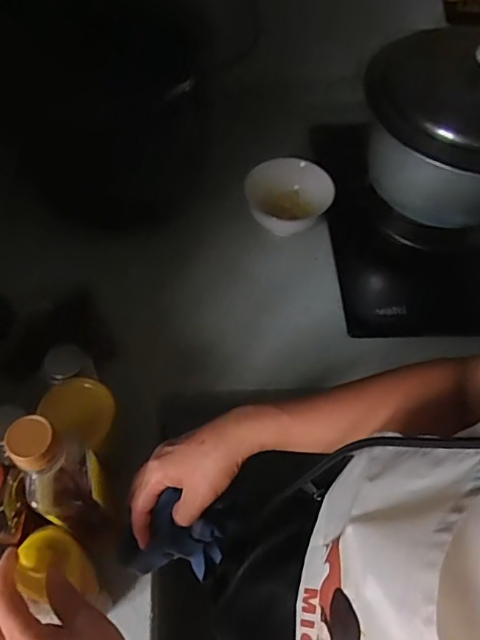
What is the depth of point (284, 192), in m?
0.70
